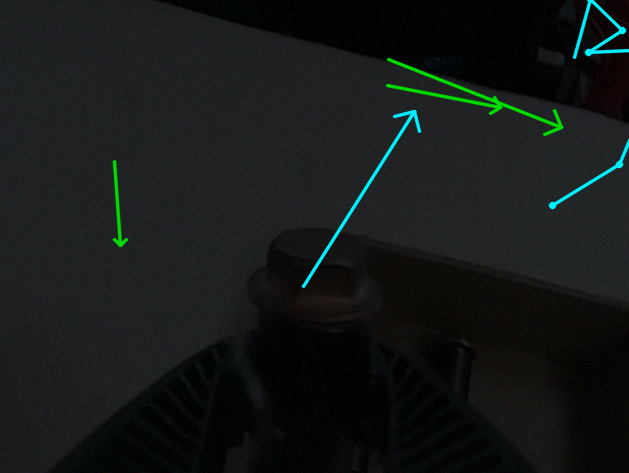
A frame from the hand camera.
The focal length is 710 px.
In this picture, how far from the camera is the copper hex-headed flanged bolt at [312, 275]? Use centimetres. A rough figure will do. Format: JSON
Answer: {"answer_cm": 11}
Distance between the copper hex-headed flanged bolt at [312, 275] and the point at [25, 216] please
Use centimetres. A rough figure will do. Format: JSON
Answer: {"answer_cm": 29}
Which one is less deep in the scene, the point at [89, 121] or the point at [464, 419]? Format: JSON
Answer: {"answer": "point at [464, 419]"}
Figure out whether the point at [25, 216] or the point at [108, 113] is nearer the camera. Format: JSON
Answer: {"answer": "point at [25, 216]"}
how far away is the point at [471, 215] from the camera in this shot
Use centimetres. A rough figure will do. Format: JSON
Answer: {"answer_cm": 42}
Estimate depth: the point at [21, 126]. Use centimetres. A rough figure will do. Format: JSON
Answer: {"answer_cm": 40}
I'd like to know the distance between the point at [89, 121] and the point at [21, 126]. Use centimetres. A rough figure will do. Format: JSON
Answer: {"answer_cm": 4}
